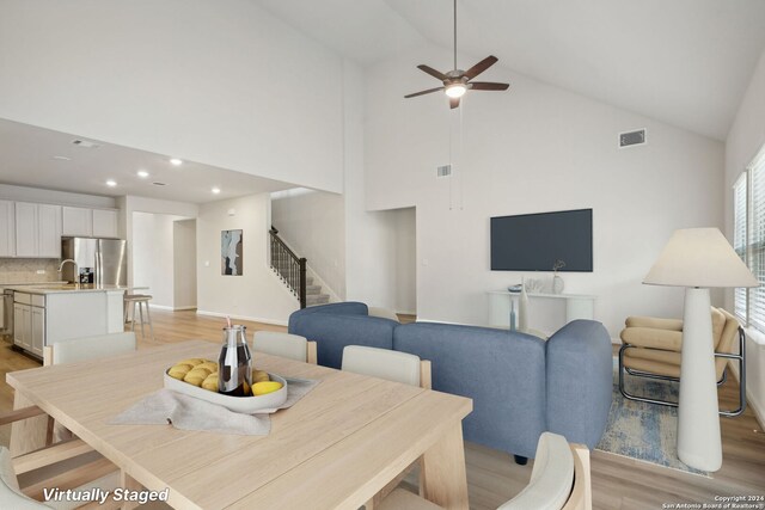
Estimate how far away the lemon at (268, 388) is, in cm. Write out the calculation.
Endpoints: (251, 390), (282, 386)
Actual span ~ 9.9 cm
Span in pixels = sqrt((282 - 251)**2 + (390 - 386)**2) = 31 px
Focal length ~ 380 px
Depth = focal length * actual span / span in pixels = 380 * 9.9 / 31 = 121.4 cm
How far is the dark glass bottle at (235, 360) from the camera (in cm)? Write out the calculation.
Endpoints: (235, 324), (235, 396)
Actual span ~ 22.6 cm
Span in pixels = 396 - 324 = 72 px
Depth = focal length * actual span / span in pixels = 380 * 22.6 / 72 = 119.3 cm
